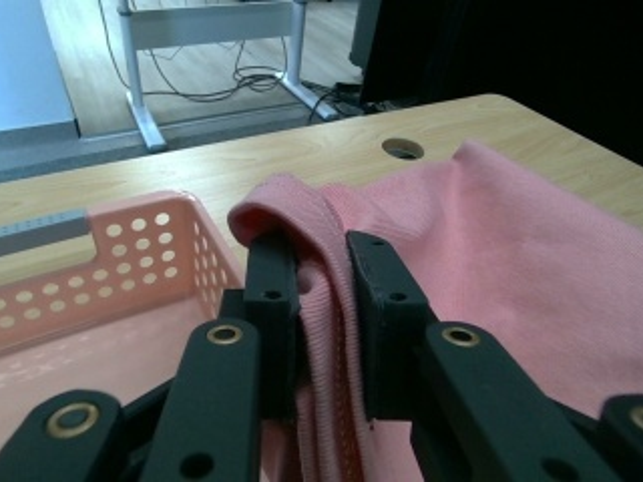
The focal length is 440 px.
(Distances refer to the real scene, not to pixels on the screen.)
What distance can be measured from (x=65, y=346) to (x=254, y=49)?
96.26 inches

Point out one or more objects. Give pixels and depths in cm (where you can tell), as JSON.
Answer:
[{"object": "basket", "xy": [37, 302], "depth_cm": 24.6}, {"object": "cloth", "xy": [459, 250]}]

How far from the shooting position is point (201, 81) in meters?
2.016

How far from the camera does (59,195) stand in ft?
1.220

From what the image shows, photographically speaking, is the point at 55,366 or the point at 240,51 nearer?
the point at 55,366

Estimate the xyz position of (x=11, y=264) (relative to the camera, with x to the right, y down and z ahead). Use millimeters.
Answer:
(-234, 18, 305)

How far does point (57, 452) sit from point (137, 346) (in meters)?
0.242

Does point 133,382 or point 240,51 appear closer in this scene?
point 133,382

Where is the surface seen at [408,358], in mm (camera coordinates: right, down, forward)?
(15, 20, 77)

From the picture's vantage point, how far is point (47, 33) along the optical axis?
1.313 m

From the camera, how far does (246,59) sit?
2291 millimetres

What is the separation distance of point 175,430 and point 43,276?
24.1 cm

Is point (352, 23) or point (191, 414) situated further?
point (352, 23)

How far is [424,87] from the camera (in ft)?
5.387

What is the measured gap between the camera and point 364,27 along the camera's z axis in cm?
197.6

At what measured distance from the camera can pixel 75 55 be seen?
2112 mm

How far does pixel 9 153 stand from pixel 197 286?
1.548 metres

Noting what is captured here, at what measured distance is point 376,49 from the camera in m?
1.546
